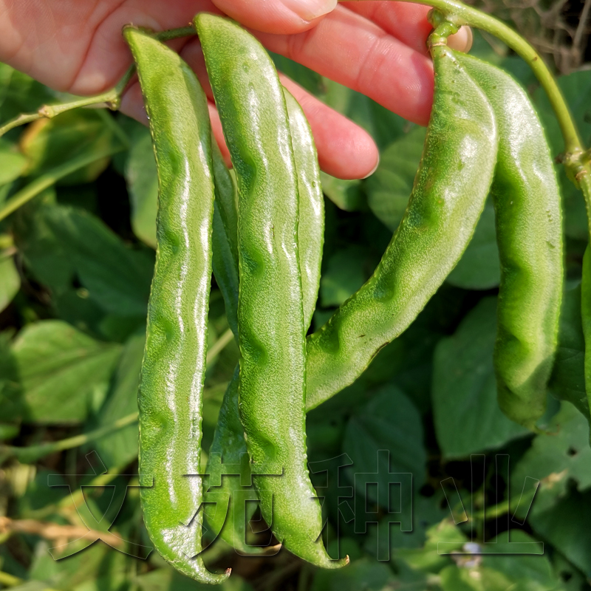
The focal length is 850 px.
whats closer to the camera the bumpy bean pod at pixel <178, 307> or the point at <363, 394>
bumpy bean pod at pixel <178, 307>
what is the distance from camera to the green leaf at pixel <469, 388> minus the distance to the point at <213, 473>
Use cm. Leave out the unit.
6.0
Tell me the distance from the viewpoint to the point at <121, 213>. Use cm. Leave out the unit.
36.8
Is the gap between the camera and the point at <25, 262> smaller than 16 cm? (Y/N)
N
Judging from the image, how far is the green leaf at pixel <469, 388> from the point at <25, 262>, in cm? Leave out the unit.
18.6
